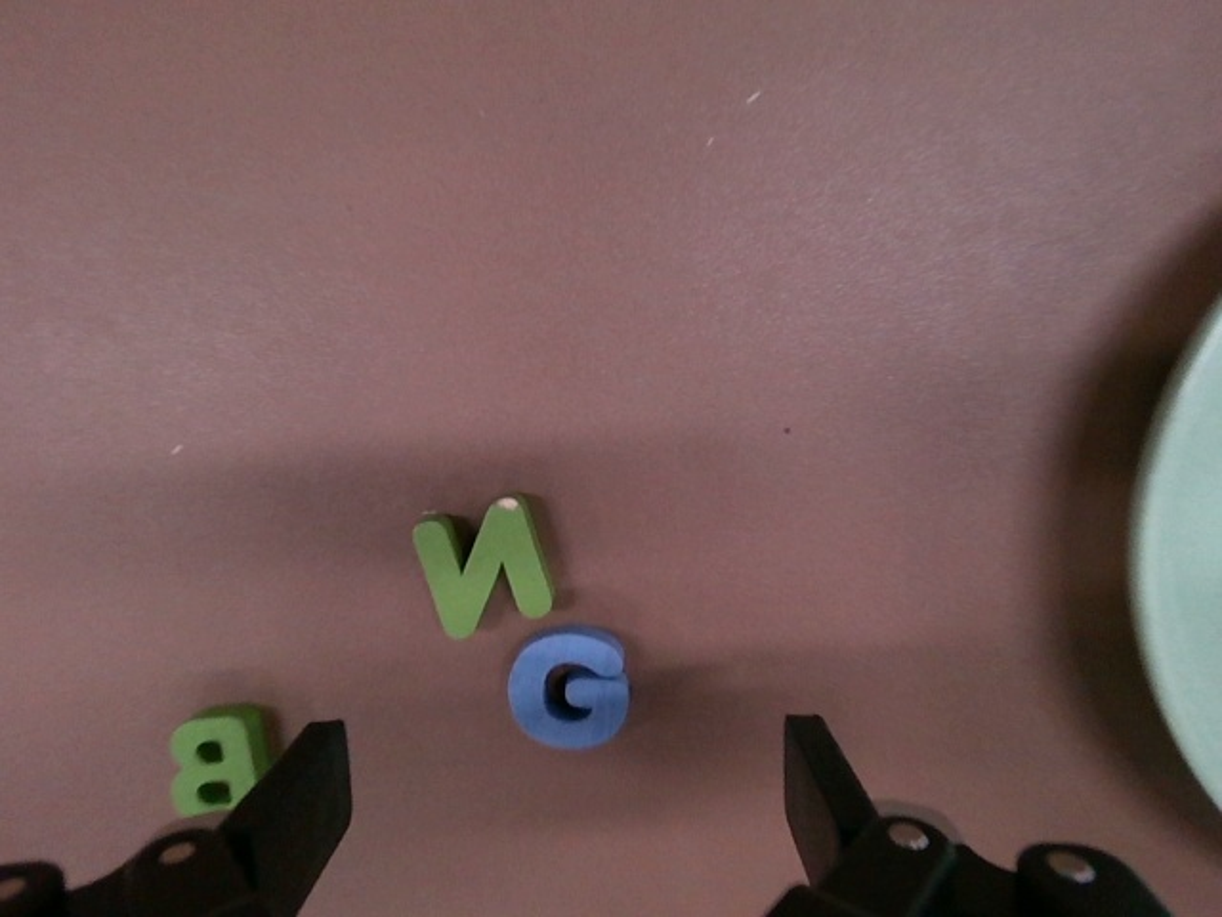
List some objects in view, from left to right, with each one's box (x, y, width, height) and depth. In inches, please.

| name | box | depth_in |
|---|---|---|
| green letter B | [170, 705, 99, 111] | 7.9 |
| green letter N | [412, 497, 142, 143] | 7.3 |
| blue letter G | [508, 627, 122, 122] | 7.4 |

